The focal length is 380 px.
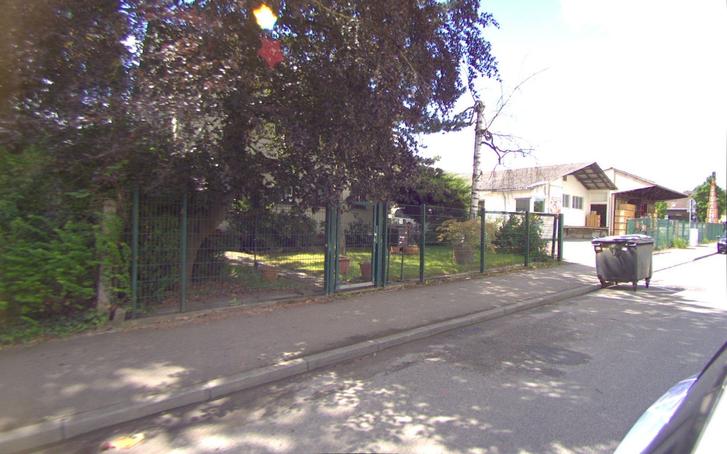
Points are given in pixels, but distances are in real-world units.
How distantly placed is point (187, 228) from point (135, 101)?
3.10m

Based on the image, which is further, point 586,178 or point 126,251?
point 586,178

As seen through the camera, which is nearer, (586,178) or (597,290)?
(597,290)

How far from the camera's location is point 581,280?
9630mm

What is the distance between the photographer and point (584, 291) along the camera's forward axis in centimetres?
870

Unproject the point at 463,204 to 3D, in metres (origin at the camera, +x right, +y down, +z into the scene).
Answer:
(4.56, -0.77, 16.35)

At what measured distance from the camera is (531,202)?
89.4 ft

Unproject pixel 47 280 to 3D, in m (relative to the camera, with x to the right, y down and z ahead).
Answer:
(-3.59, 0.65, 4.35)

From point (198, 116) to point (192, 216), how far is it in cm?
251

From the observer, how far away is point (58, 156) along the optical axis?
4807 millimetres

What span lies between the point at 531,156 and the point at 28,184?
1358 centimetres

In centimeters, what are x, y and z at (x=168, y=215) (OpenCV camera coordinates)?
(-285, -10, 562)

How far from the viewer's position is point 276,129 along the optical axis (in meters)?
4.85

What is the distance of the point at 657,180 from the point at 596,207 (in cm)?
1190

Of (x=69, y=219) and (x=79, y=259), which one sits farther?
(x=69, y=219)

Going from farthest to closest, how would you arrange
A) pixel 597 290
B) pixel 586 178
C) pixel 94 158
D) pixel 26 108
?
pixel 586 178 > pixel 597 290 > pixel 26 108 > pixel 94 158

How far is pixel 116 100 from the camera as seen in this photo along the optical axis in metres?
3.76

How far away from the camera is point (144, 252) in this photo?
208 inches

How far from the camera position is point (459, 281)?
8695mm

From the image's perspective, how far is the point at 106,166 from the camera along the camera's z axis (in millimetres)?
5199

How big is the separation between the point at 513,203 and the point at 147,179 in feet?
90.0

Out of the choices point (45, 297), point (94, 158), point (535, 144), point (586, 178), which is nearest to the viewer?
point (45, 297)

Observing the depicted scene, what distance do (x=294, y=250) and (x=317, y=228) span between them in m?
4.21
